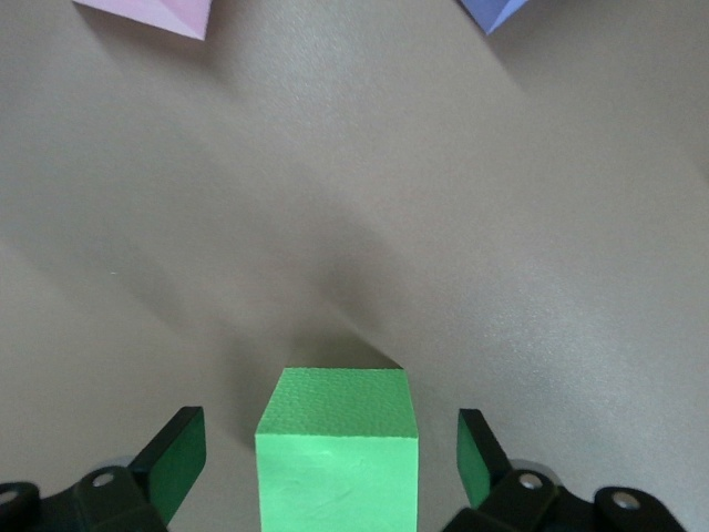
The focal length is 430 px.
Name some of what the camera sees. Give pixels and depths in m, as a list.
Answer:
- green block (338, 450): 0.156 m

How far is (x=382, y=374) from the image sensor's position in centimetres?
20.6

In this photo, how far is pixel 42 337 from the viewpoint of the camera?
214 mm

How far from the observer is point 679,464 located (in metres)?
0.219

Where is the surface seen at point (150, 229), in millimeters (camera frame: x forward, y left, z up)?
(203, 99, 19)

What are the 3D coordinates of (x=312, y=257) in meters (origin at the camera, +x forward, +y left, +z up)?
(0.203, 0.021, 0.006)

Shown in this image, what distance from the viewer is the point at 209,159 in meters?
0.196

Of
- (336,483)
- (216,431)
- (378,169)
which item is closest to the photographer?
(336,483)

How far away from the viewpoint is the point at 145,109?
0.192 m

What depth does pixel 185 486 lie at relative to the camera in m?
0.135

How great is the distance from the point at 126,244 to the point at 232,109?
0.082m

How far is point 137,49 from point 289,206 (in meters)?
0.095

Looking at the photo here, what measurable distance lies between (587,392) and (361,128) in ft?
0.557

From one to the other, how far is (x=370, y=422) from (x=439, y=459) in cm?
7.9

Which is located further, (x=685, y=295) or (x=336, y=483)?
(x=685, y=295)

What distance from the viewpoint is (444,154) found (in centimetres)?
19.3

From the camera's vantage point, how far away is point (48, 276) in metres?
0.208

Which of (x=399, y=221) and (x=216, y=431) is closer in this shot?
(x=399, y=221)
